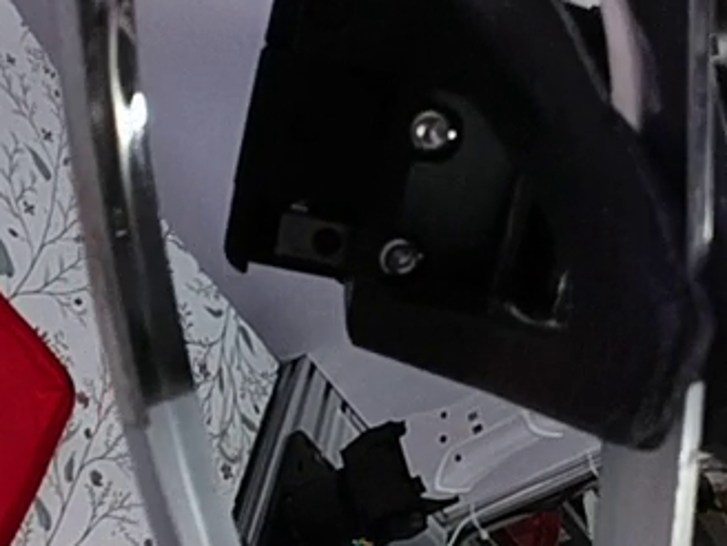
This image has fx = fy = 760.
From the lens, the spot at pixel (256, 136) is about 13.5 cm away.
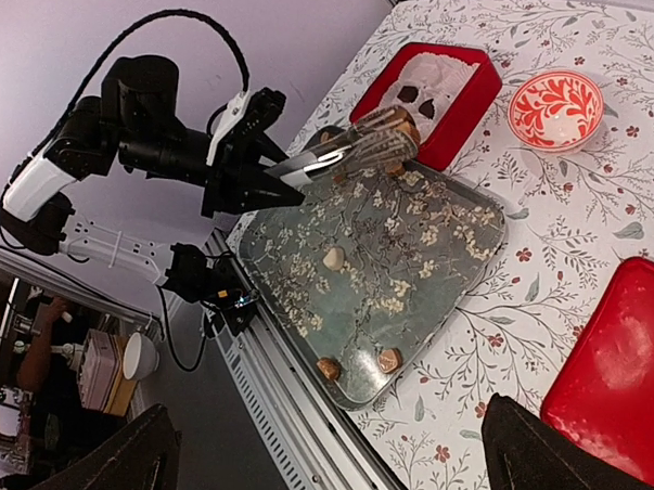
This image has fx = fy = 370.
From the lens, the spot at pixel (604, 183) is about 31.7 cm away.
